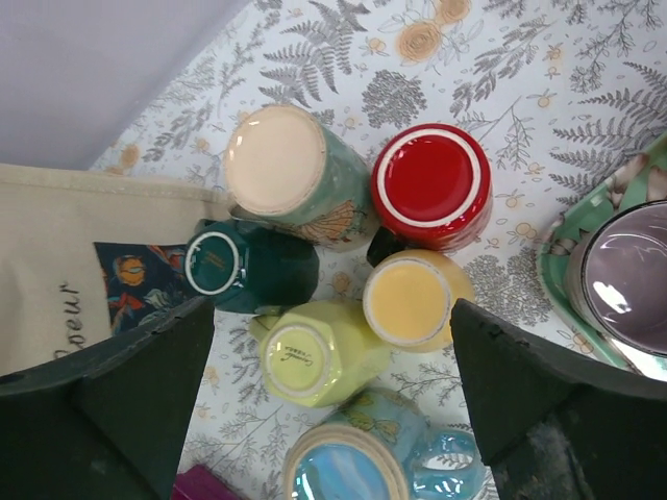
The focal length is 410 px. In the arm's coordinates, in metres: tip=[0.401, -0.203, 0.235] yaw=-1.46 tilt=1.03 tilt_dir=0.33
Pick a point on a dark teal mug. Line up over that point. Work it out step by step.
Dark teal mug: at (255, 270)
Going straight down, the gripper lands at: (393, 307)
Gap right in the image ≈ -0.102 m
Gap up in the image ≈ 0.025 m
Image right, in the arm's axes = (cos(yaw), sin(yaw)) = (cos(-1.46), sin(-1.46)) = (0.111, -0.994)
Image up, in the arm's axes = (-sin(yaw), cos(yaw)) = (0.994, 0.111)
Move = gap right · image right + gap up · image up = -0.102 · (0.111, -0.994) + 0.025 · (0.994, 0.111) = (0.014, 0.104) m
Goal = tip + move = (0.401, -0.203) + (0.014, 0.104) = (0.415, -0.099) m
Length of the move = √(0.014² + 0.104²) = 0.105 m
Lined up before moving (within 0.02 m)? 0.105 ≥ 0.02, so no
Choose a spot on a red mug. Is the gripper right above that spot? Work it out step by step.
Red mug: at (431, 172)
Going straight down, the gripper lands at: (393, 307)
Gap right in the image ≈ 0.024 m
Gap up in the image ≈ 0.092 m
Image right, in the arm's axes = (cos(yaw), sin(yaw)) = (cos(-1.46), sin(-1.46)) = (0.111, -0.994)
Image up, in the arm's axes = (-sin(yaw), cos(yaw)) = (0.994, 0.111)
Move = gap right · image right + gap up · image up = 0.024 · (0.111, -0.994) + 0.092 · (0.994, 0.111) = (0.094, -0.014) m
Goal = tip + move = (0.401, -0.203) + (0.094, -0.014) = (0.495, -0.217) m
Length of the move = √(0.094² + (-0.014)²) = 0.095 m
Lined up (within 0.02 m)? 0.095 ≥ 0.02, so no
